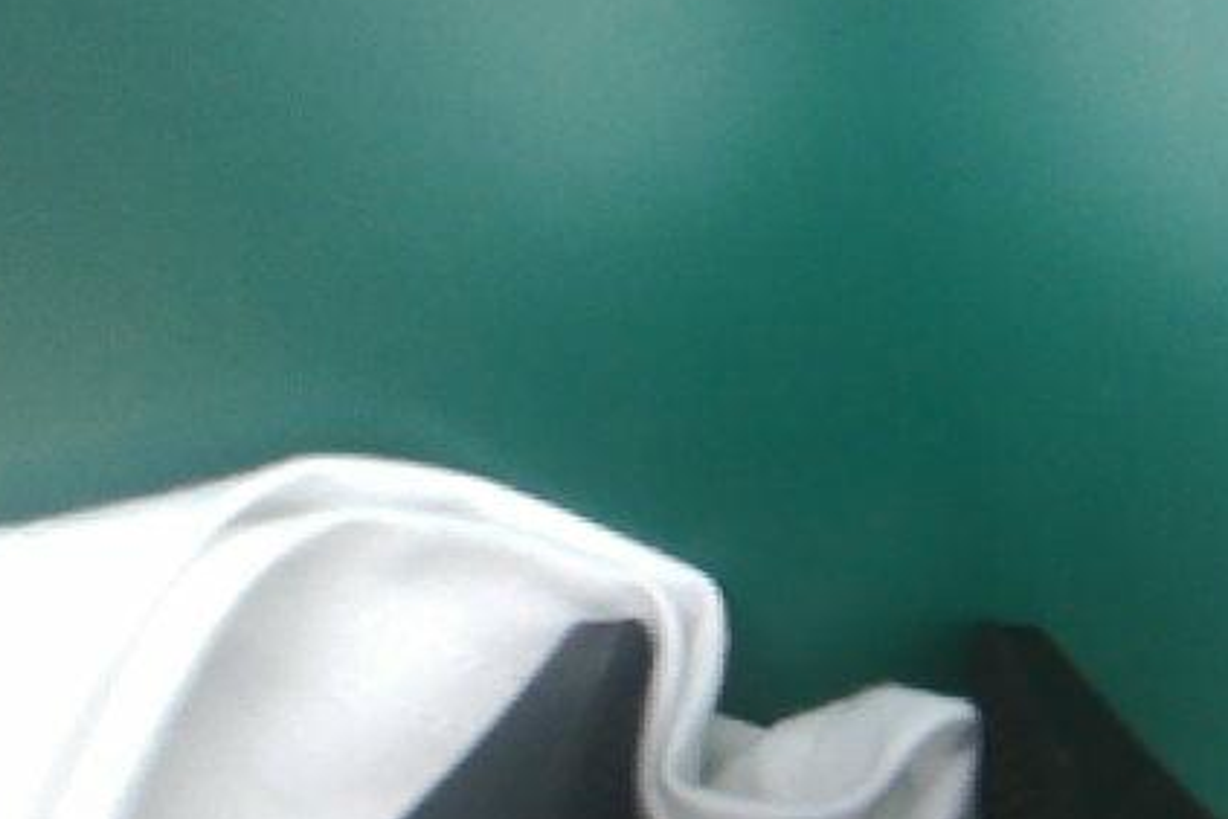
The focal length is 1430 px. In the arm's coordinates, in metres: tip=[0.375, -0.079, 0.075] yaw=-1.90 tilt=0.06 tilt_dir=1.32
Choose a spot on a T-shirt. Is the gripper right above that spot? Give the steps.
T-shirt: pixel (245, 710)
Spot straight below the gripper: (808, 728)
Gap right in the picture: about -0.042 m
Gap up in the picture: about 0.007 m
Picture right, in the arm's axes = (cos(yaw), sin(yaw)) = (cos(-1.90), sin(-1.90)) = (-0.323, -0.946)
Picture up, in the arm's axes = (-sin(yaw), cos(yaw)) = (0.946, -0.323)
Move = gap right * picture right + gap up * picture up = -0.042 * (-0.323, -0.946) + 0.007 * (0.946, -0.323) = (0.020, 0.037) m
New position = tip + move = (0.375, -0.079) + (0.020, 0.037) = (0.395, -0.042) m
Distance to move = sqrt(0.020^2 + 0.037^2) = 0.042 m
Lined up (within 0.02 m)? 0.042 >= 0.02, so no
